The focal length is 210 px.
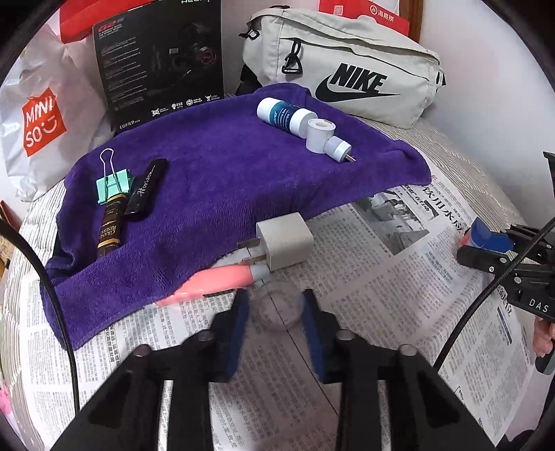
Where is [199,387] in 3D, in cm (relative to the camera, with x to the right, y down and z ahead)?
(-2.3, 4.5, 5.1)

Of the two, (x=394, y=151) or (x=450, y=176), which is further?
(x=450, y=176)

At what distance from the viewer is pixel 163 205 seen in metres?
0.17

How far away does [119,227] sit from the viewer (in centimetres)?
14.2

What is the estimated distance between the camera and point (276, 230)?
126 millimetres

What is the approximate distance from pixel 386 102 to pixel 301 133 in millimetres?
201

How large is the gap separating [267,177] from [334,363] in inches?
6.26

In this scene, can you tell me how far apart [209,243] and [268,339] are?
0.213 feet

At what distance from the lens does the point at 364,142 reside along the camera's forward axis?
0.680 feet

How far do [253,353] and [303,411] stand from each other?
0.146 ft

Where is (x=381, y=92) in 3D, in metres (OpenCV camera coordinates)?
(0.177, -0.245, 0.255)

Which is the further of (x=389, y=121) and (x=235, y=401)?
(x=389, y=121)

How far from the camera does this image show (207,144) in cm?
22.2

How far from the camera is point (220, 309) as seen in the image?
0.12 m

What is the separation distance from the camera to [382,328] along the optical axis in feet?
0.38

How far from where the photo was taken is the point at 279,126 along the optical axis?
0.23 metres

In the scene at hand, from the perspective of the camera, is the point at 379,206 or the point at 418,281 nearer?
the point at 418,281

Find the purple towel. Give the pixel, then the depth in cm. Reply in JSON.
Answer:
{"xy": [222, 180], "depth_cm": 18.3}
